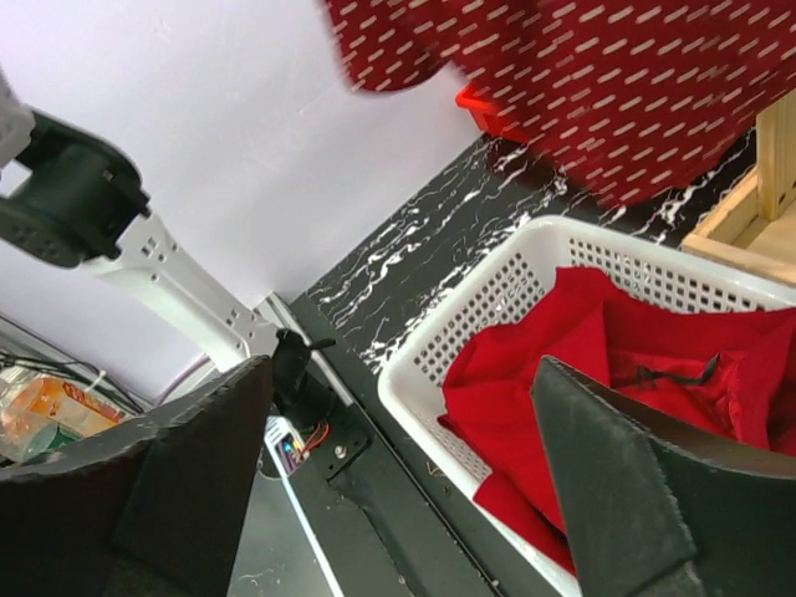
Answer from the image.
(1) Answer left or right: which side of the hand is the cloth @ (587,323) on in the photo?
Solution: right
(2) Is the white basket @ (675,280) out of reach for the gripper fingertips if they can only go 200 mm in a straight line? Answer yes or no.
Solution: yes
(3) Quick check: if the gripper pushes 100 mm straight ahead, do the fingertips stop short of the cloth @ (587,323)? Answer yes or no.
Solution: yes
